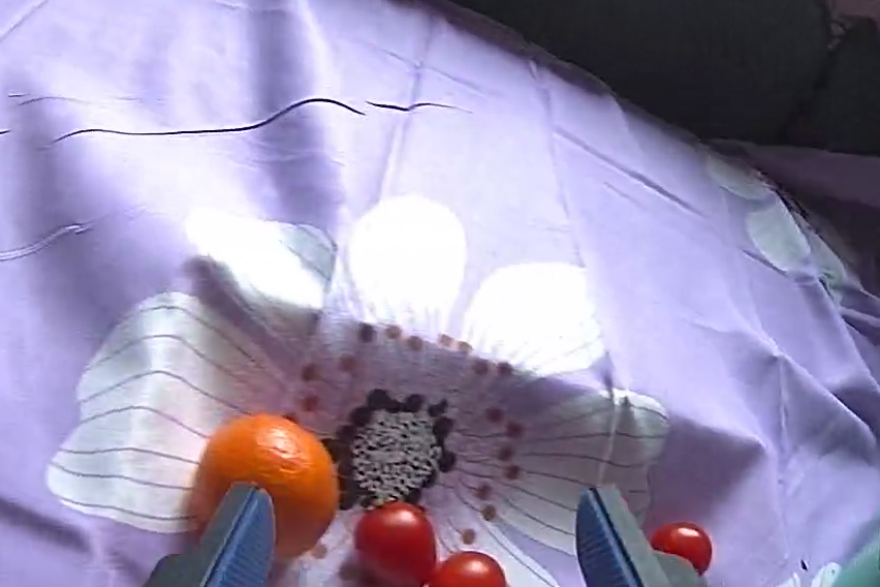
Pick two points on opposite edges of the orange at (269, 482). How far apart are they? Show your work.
Real size ~ 4.3 cm
Edge pixels: (202, 456), (337, 508)
Apparent size = sqrt((337 - 202)**2 + (508 - 456)**2) = 145 px
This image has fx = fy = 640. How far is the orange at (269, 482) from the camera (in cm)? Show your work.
Depth = focal length * real size / apparent size = 640 * 4.3 / 145 = 19.0 cm
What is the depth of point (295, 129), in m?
0.29
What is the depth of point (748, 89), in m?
0.52
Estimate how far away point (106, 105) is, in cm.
26.4
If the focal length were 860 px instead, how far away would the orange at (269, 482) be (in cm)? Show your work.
Depth = focal length * real size / apparent size = 860 * 4.3 / 145 = 25.5 cm
